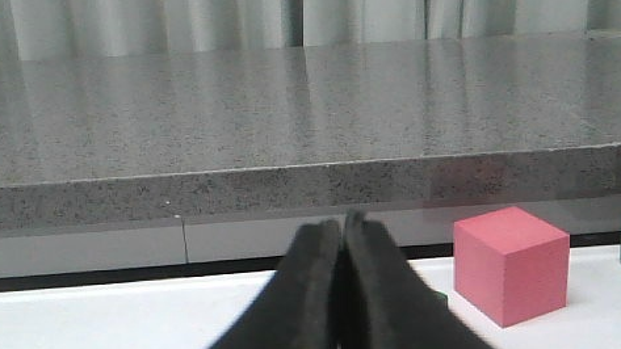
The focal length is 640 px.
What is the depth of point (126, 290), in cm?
54.8
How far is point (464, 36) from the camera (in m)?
1.168
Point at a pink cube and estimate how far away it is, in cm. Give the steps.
Pixel: (512, 256)
Edges: (512, 207), (512, 323)
Apparent span = 323 - 207 = 116 px
Physical span ≈ 9.1 cm
Depth = focal length · physical span / apparent span = 640 · 9.1 / 116 = 50.2 cm
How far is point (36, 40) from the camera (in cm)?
113.1
